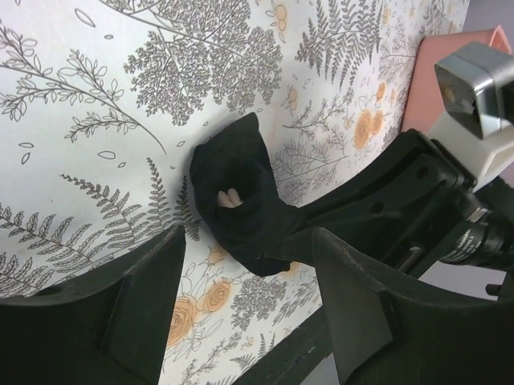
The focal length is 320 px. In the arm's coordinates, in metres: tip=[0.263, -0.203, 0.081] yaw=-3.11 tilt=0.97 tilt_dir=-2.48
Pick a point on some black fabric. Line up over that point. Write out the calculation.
Black fabric: at (233, 160)
Going straight down, the gripper lands at: (166, 200)
Gap right in the picture ≈ 0.039 m
Gap up in the picture ≈ 0.020 m
Picture right, in the arm's axes = (cos(yaw), sin(yaw)) = (cos(-3.11), sin(-3.11)) = (-1.000, -0.032)
Picture up, in the arm's axes = (-sin(yaw), cos(yaw)) = (0.032, -1.000)
Move = gap right · picture right + gap up · picture up = 0.039 · (-1.000, -0.032) + 0.020 · (0.032, -1.000) = (-0.038, -0.021) m
Goal = tip + move = (0.263, -0.203) + (-0.038, -0.021) = (0.225, -0.224) m
Distance to move = √((-0.038)² + (-0.021)²) = 0.043 m
Already lined up (within 0.02 m)? 0.043 ≥ 0.02, so no
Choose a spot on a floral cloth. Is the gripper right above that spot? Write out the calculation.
Floral cloth: at (115, 86)
Going straight down, the gripper lands at: (166, 200)
Gap right in the picture ≈ -0.023 m
Gap up in the picture ≈ 0.066 m
Picture right, in the arm's axes = (cos(yaw), sin(yaw)) = (cos(-3.11), sin(-3.11)) = (-1.000, -0.032)
Picture up, in the arm's axes = (-sin(yaw), cos(yaw)) = (0.032, -1.000)
Move = gap right · picture right + gap up · picture up = -0.023 · (-1.000, -0.032) + 0.066 · (0.032, -1.000) = (0.025, -0.065) m
Goal = tip + move = (0.263, -0.203) + (0.025, -0.065) = (0.288, -0.268) m
Distance to move = √(0.025² + (-0.065)²) = 0.070 m
Lined up (within 0.02 m)? 0.070 ≥ 0.02, so no
